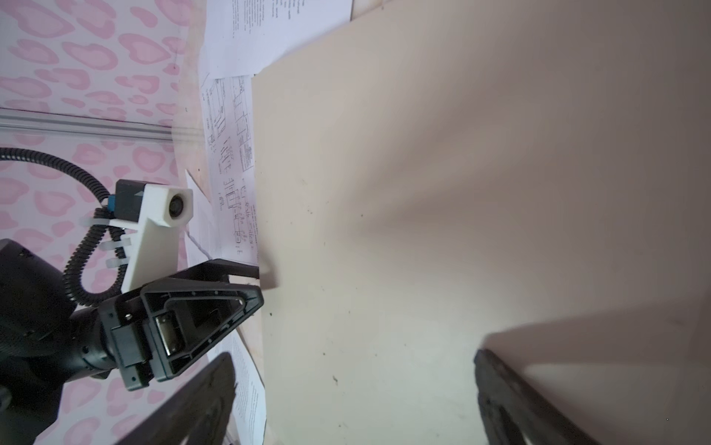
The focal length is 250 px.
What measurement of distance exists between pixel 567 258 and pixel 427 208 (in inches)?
1.94

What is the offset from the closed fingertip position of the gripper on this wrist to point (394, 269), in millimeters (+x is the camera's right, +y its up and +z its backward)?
(22, 29, -31)

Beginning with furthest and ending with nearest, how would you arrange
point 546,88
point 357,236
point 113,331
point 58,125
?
point 58,125
point 113,331
point 357,236
point 546,88

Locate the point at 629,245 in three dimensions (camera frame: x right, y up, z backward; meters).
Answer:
(0.076, -0.005, -0.068)

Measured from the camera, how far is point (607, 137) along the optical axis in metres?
0.069

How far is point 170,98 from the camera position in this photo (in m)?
0.611

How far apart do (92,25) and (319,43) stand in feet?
1.762

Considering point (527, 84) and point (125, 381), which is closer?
point (527, 84)

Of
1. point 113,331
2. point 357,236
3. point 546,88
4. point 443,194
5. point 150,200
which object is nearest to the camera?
point 546,88

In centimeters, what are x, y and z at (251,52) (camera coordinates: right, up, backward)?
(-9.5, 15.0, -23.3)

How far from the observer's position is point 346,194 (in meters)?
0.142

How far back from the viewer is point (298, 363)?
7.94 inches

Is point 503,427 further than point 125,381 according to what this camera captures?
No

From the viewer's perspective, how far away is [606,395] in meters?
0.075

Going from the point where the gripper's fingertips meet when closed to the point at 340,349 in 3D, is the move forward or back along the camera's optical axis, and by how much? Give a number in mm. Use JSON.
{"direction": "forward", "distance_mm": 66}

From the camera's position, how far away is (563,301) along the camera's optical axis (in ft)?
0.263

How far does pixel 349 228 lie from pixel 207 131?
1.158 feet

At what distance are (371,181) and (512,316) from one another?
0.264ft

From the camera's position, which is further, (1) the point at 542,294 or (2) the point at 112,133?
(2) the point at 112,133

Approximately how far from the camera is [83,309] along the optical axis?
0.200 m

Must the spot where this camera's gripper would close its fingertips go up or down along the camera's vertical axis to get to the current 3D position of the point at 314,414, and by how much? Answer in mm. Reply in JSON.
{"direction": "down", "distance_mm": 88}

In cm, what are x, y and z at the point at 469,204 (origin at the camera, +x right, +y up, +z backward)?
(4.5, 0.7, -9.7)

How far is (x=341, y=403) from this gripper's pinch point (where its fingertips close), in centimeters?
9.5

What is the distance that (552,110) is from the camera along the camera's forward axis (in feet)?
0.251

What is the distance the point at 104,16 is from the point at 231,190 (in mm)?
373

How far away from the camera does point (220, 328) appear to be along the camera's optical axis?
0.194m

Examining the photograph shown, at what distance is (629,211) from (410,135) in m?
0.073
